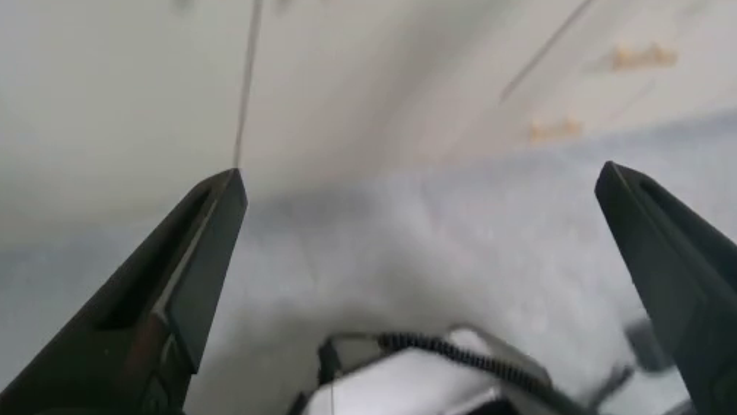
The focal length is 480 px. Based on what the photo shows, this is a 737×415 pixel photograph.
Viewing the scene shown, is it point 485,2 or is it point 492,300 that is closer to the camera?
point 485,2

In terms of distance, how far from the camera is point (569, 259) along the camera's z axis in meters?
1.055

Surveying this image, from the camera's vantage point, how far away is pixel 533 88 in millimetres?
803

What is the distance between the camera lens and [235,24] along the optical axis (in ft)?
1.367

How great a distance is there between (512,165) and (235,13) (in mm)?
860

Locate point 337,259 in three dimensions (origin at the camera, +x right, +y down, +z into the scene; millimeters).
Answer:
(-56, 96, 882)

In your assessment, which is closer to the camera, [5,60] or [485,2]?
[5,60]

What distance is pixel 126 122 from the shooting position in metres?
0.487

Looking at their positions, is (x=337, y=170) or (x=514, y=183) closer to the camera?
(x=337, y=170)

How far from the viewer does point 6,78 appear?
0.382 metres

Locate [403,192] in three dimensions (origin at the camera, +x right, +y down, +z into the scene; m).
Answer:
(0.075, -0.033, 1.000)

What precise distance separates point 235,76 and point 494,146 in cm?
65.5

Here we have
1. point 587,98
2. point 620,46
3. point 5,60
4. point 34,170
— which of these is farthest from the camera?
point 587,98

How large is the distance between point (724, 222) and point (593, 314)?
0.591 metres

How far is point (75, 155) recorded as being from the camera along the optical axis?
1.658 feet

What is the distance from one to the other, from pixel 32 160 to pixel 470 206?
2.607ft

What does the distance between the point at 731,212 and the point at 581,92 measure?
0.768 metres

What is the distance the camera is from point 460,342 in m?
0.637

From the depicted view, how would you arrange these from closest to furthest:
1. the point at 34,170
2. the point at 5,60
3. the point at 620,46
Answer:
the point at 5,60 < the point at 34,170 < the point at 620,46

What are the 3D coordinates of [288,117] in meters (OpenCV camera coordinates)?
(-0.101, -0.114, 0.598)

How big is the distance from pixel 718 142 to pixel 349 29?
4.822 ft

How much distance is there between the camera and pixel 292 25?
445mm

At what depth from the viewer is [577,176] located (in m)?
1.180
